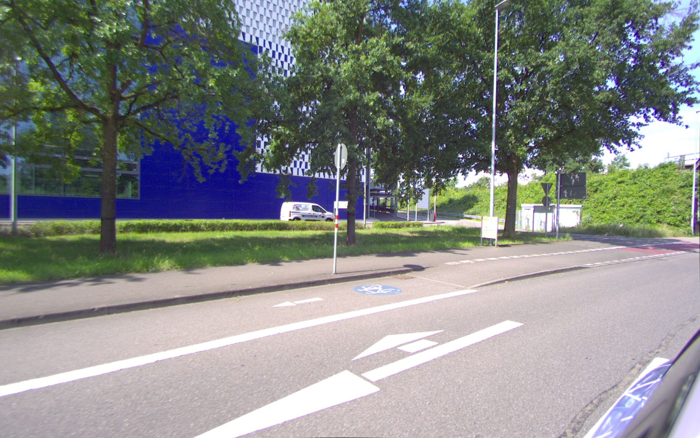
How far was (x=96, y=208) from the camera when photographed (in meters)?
28.0

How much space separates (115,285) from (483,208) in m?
63.0

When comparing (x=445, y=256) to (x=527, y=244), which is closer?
(x=445, y=256)

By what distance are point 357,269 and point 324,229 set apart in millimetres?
15288

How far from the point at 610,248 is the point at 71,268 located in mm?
20115

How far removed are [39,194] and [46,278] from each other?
25093 millimetres

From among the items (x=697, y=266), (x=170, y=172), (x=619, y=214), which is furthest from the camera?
(x=619, y=214)

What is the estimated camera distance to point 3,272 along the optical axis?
7.04 m

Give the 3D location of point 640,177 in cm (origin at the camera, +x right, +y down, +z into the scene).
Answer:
(3035, -364, 3718)

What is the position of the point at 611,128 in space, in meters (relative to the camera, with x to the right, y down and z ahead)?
(13.74, -4.29, 18.64)

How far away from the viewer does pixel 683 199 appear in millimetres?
31259

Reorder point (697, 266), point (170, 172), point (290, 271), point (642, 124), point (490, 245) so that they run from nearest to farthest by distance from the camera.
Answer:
1. point (290, 271)
2. point (697, 266)
3. point (490, 245)
4. point (642, 124)
5. point (170, 172)

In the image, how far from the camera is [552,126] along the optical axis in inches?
748

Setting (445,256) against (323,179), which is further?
(323,179)

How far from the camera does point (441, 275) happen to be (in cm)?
898

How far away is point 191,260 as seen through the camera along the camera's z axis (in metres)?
8.99

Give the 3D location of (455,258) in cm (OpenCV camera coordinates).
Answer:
(340, 131, 1121)

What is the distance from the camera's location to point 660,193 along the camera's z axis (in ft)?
109

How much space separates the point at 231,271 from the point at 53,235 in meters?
12.1

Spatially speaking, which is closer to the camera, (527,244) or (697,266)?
(697,266)

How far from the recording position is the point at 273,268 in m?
8.78

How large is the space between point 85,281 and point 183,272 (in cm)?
176

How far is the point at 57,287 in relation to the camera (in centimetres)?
633
